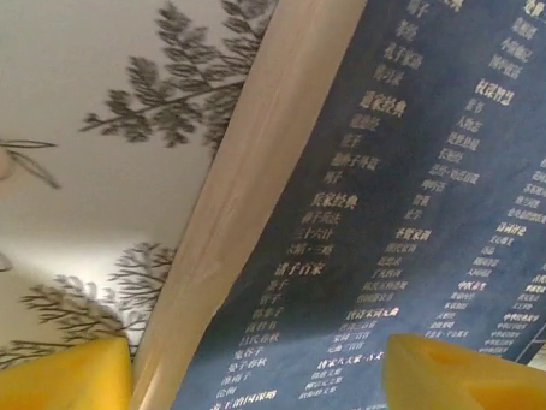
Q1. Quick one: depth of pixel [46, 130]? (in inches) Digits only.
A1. 2.6

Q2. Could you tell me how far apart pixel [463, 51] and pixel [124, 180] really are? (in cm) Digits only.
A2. 6.1

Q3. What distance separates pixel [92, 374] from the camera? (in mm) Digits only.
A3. 75

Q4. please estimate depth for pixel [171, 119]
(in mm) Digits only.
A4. 73

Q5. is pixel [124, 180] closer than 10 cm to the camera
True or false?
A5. True.

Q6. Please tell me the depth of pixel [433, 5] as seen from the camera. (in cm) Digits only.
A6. 7.3

